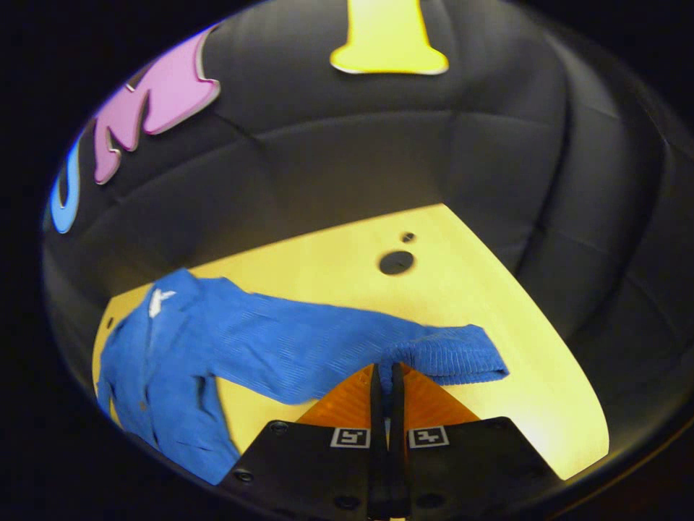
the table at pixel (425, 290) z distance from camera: 29.4 cm
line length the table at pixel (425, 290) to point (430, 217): 20.6 cm
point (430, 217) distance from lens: 43.0 cm
